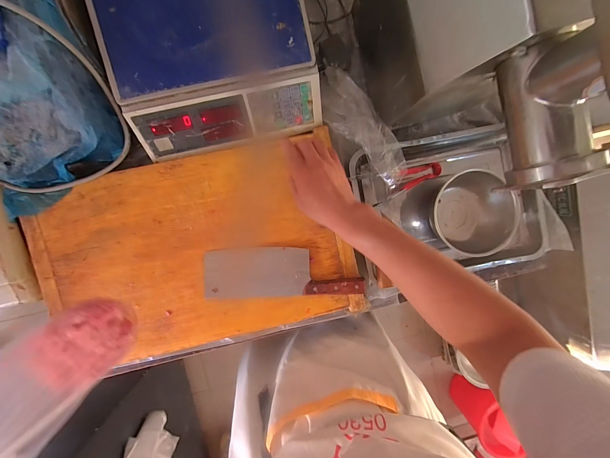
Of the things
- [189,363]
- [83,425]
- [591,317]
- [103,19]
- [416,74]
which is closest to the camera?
[416,74]

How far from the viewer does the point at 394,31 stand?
1.239 feet

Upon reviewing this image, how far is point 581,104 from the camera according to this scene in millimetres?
280

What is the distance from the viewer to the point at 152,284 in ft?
1.641

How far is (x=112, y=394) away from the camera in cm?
81.0

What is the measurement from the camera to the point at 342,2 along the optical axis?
1.721ft

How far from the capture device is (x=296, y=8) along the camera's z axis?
41.9cm

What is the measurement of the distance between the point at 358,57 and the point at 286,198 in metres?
0.323

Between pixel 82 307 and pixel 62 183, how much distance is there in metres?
0.297

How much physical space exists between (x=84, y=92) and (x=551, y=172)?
0.643 metres

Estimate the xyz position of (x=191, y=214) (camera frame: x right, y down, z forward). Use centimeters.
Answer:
(-21.5, -2.8, 49.9)

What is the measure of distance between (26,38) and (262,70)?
1.030ft

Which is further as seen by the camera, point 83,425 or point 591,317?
point 83,425

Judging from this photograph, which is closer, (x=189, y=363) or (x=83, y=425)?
(x=83, y=425)

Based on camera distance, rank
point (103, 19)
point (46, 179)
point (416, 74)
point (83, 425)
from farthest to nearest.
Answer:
point (83, 425)
point (46, 179)
point (103, 19)
point (416, 74)

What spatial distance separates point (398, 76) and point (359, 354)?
0.501m

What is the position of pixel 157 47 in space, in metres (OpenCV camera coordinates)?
(-0.226, -0.278, 0.403)

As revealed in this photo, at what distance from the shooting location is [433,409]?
0.437m

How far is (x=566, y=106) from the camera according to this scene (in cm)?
28.5

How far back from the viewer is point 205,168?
0.492 metres

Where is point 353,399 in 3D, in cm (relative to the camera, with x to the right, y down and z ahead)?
(7.2, 25.3, 39.0)

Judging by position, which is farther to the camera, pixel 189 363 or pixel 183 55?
pixel 189 363

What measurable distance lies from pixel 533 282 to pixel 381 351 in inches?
24.17
